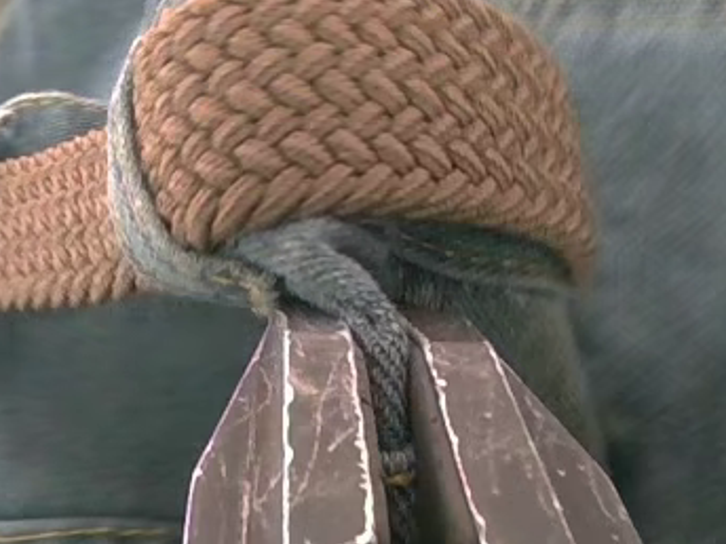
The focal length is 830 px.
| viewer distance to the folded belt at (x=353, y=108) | 0.089 metres |
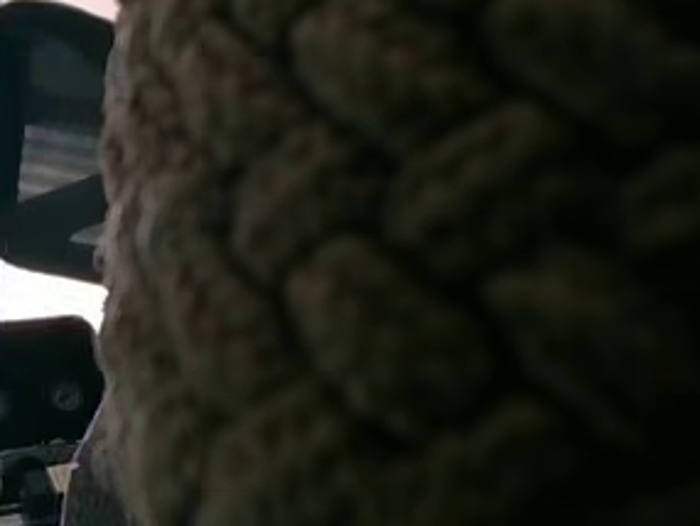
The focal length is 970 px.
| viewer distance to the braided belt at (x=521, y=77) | 0.063 metres |
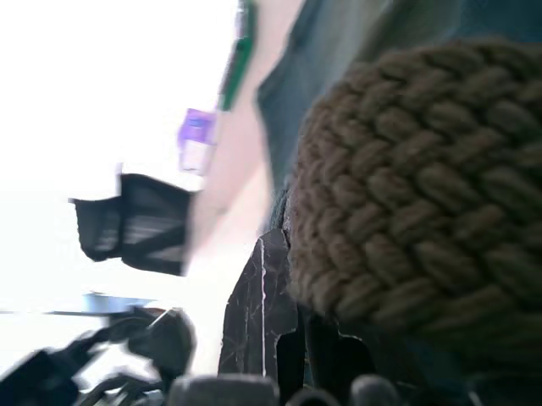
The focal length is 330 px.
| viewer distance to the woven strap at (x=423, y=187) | 0.051 metres |
